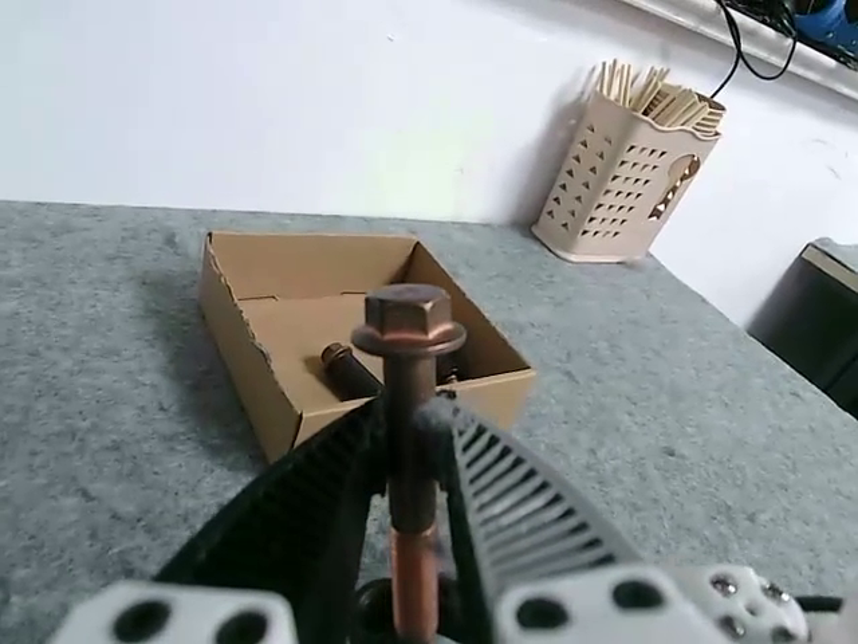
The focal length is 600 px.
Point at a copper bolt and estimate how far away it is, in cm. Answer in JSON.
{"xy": [409, 403], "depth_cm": 11.2}
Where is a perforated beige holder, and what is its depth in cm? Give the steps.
Pixel: (625, 160)
Opposite edges: (590, 261), (652, 123)
Span in the image = √((652 − 590)² + (261 − 123)²) = 151 px
Actual span ≈ 14.6 cm
Depth = focal length × actual span ÷ span in the image = 600 × 14.6 ÷ 151 = 58.0 cm
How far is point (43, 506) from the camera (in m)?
0.243
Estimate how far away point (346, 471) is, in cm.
10.6
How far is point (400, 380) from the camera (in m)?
0.108
